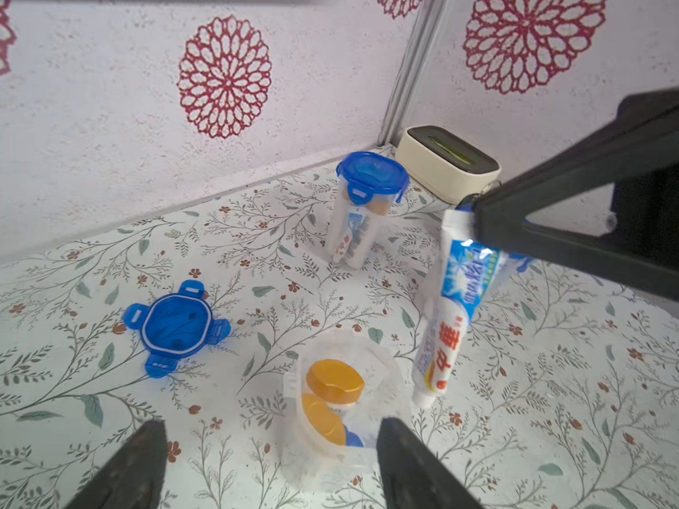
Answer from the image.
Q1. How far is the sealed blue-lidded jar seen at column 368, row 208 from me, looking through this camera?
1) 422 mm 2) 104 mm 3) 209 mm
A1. 1)

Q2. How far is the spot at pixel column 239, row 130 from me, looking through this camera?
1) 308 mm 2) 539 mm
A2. 2)

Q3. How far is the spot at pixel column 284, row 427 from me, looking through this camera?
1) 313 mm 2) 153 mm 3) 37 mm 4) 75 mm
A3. 1)

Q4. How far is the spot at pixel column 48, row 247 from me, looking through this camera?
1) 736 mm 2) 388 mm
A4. 2)

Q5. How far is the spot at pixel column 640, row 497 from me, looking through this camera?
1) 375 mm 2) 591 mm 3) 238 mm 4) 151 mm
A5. 1)

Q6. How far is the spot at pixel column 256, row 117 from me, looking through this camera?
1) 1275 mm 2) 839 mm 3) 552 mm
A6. 3)

